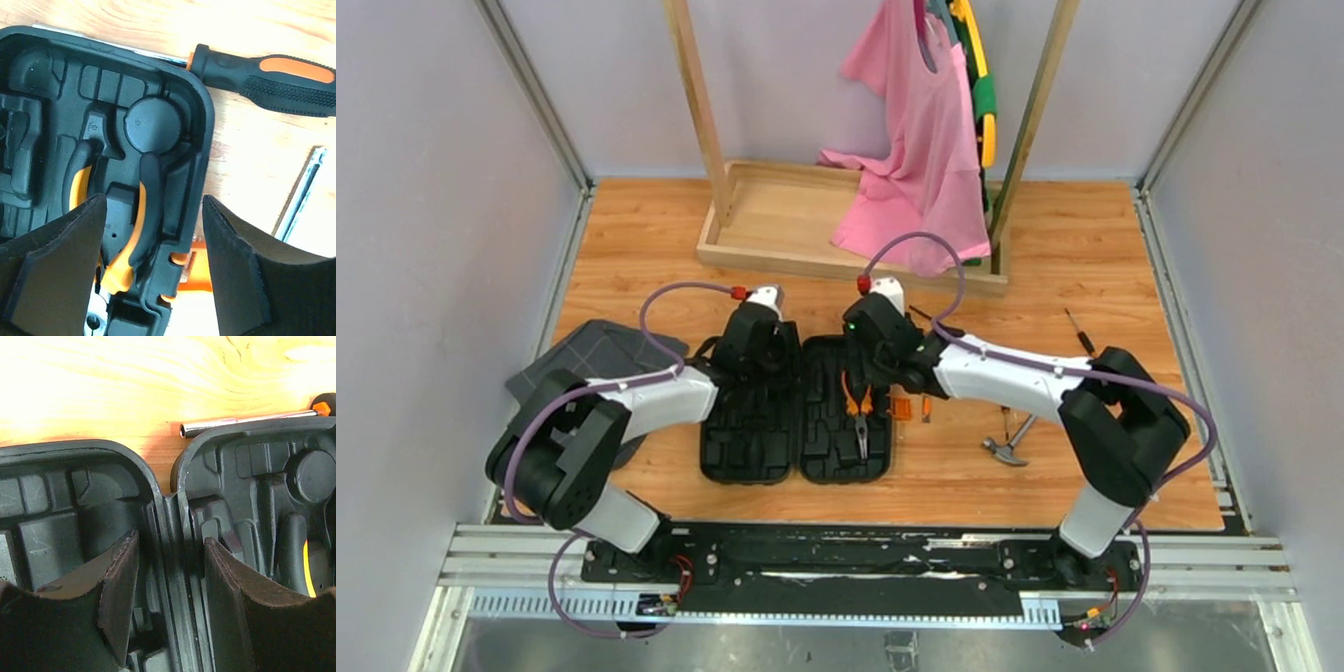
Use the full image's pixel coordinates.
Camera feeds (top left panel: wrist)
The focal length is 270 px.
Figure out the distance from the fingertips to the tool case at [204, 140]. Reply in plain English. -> The gap between the jaw tips and the tool case at [204, 140] is about 45 millimeters.
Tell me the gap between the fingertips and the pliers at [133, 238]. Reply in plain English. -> The straight-line distance between the gripper tips and the pliers at [133, 238] is 32 millimeters.
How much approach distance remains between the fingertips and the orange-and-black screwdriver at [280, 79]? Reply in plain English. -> The gripper's remaining advance to be level with the orange-and-black screwdriver at [280, 79] is 49 millimeters.
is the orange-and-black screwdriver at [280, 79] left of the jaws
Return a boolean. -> False
